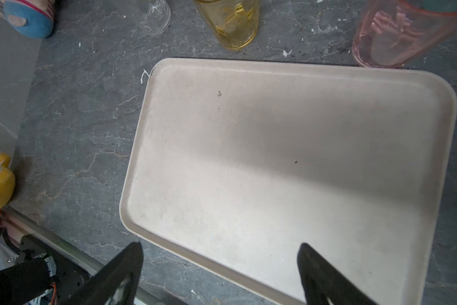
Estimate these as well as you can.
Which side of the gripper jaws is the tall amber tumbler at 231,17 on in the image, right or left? right
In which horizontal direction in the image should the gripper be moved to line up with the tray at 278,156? right
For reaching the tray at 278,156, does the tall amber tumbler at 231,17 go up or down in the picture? down
